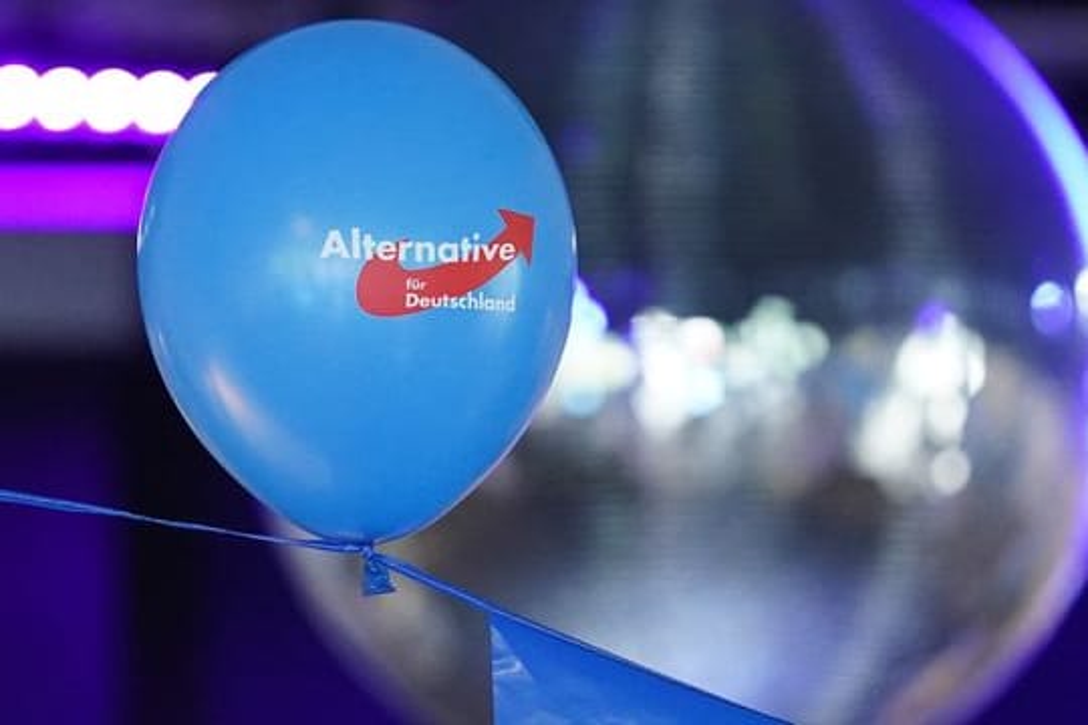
What depth would a depth sensor at the camera report for the blue balloon (feet)? A rough figure will do. Reply in plain English.
6 feet from the camera.
Is the blue balloon's width under 0.55 feet? Yes or no?
No.
